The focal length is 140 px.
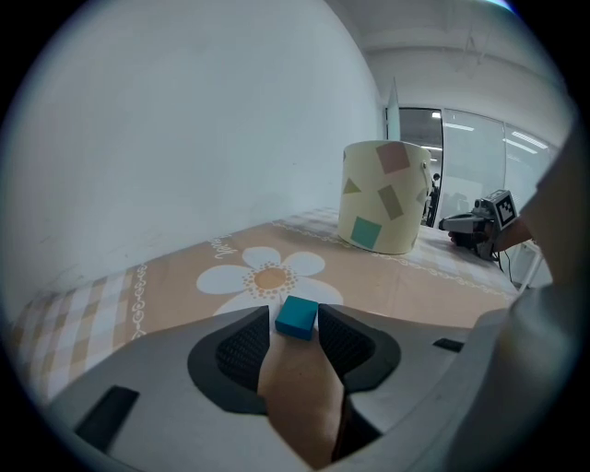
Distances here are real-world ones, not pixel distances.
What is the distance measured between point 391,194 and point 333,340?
0.214 meters

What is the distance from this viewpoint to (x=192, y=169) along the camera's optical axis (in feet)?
0.731

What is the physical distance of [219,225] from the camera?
11.74 inches

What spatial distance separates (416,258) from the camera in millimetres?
199

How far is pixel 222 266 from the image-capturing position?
18.6cm

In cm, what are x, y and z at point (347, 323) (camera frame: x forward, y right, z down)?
(6.1, 2.7, 4.4)

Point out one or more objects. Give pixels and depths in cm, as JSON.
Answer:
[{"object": "flowered cloth", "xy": [415, 287], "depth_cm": 13.9}]

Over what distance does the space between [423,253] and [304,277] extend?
0.244m

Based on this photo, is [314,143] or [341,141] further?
[341,141]

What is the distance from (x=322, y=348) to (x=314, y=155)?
593 mm

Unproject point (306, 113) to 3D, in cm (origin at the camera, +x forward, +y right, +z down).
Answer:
(41.7, 4.5, -45.1)

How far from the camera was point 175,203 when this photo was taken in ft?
0.707

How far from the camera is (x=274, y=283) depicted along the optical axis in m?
0.159

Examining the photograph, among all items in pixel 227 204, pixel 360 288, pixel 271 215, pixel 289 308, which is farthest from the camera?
pixel 271 215

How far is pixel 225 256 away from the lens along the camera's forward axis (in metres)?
0.213

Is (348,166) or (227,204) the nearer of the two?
(348,166)

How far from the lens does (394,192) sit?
184 mm

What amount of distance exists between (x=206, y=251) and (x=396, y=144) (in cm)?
36.1
